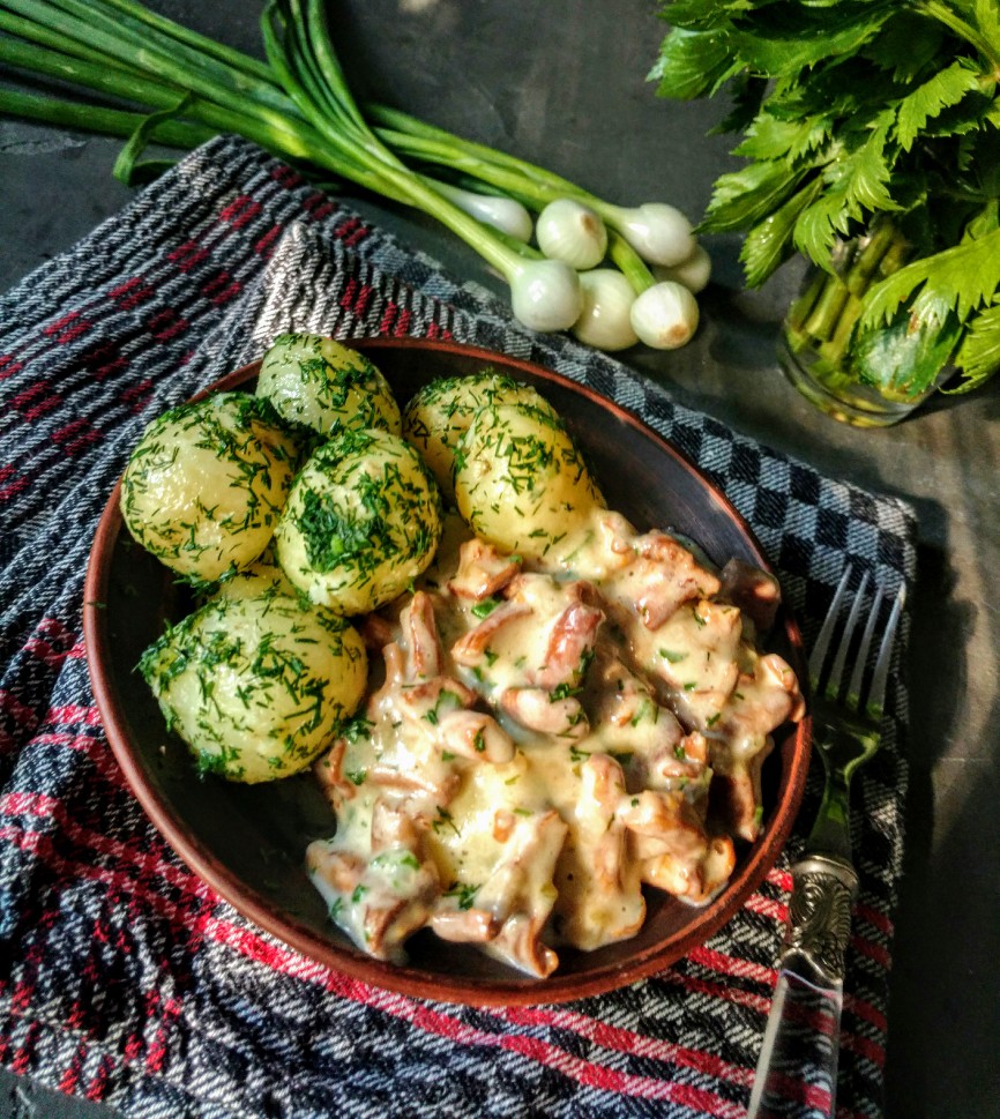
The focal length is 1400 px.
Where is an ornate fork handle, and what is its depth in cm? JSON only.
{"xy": [808, 993], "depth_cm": 41.4}
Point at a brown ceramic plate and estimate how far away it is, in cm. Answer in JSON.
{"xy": [298, 813], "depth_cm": 39.6}
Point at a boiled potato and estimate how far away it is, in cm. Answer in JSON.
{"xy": [258, 684], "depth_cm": 37.0}
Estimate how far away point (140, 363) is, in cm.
53.2
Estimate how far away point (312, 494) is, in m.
0.387
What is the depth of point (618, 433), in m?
0.464
